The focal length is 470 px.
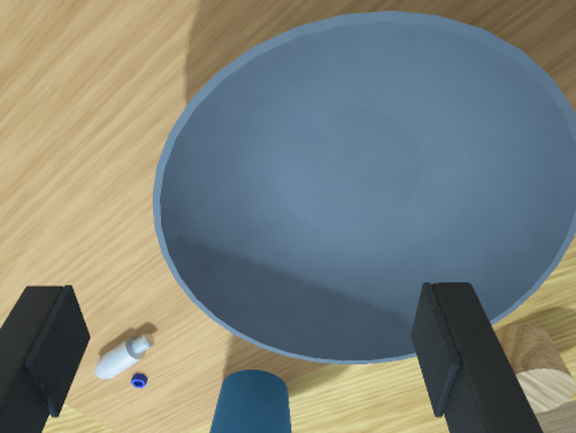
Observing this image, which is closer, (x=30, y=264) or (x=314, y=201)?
(x=314, y=201)

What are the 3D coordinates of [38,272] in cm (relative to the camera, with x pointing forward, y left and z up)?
(27.4, 14.9, -3.3)

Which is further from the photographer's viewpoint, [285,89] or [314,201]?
[314,201]

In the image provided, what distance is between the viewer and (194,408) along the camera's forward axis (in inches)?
13.86

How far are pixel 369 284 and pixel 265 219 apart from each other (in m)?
0.07

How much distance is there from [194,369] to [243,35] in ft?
0.75

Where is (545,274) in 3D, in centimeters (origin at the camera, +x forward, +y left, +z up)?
(20.3, -10.9, -2.5)

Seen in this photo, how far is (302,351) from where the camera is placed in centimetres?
23.9

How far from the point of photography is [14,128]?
0.721ft

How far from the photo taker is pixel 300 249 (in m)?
0.25

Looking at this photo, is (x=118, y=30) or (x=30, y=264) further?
(x=30, y=264)

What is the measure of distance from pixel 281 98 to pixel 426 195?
8.8cm

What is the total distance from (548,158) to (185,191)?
5.78 inches

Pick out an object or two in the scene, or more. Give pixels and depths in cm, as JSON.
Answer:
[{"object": "nut", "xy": [138, 381], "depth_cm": 33.3}, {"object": "cylinder", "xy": [537, 366], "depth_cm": 27.1}, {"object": "bowl", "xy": [367, 183], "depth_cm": 23.1}, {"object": "plug", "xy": [124, 355], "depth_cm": 29.5}]

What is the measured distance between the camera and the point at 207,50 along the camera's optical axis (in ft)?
0.65

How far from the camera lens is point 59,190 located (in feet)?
0.79

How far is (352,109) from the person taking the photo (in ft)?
0.68

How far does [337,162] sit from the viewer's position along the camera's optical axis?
22.4 centimetres
